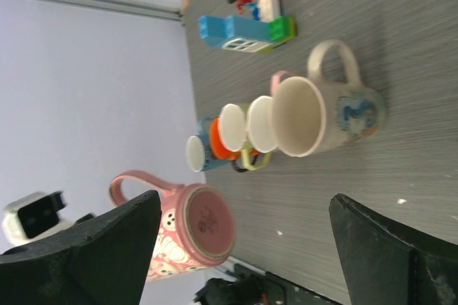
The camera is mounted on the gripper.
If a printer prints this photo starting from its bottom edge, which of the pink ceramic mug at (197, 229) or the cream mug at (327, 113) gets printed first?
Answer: the pink ceramic mug
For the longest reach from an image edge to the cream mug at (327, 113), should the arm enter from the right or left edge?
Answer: left
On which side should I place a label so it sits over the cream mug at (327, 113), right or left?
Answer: right
